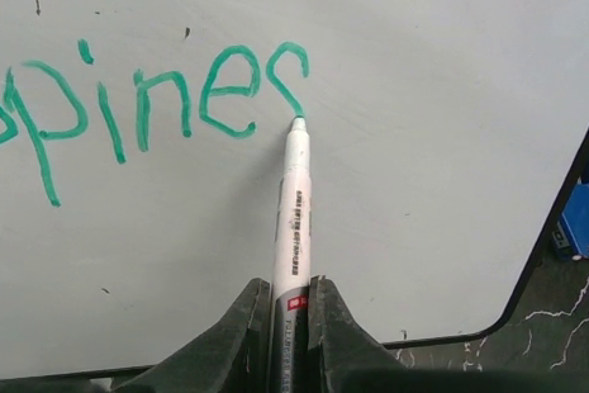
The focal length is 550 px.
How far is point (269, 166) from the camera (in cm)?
19.8
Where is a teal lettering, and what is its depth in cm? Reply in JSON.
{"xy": [229, 90], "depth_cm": 17.7}
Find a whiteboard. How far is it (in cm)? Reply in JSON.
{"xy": [55, 71], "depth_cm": 16.5}
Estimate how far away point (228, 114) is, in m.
0.183
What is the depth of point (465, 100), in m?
0.192
